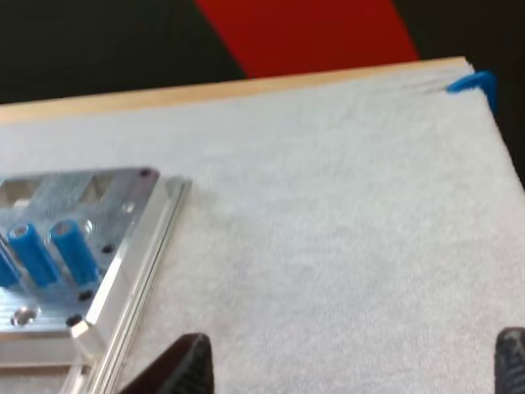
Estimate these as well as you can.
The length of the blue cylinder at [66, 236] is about 4.9 cm.
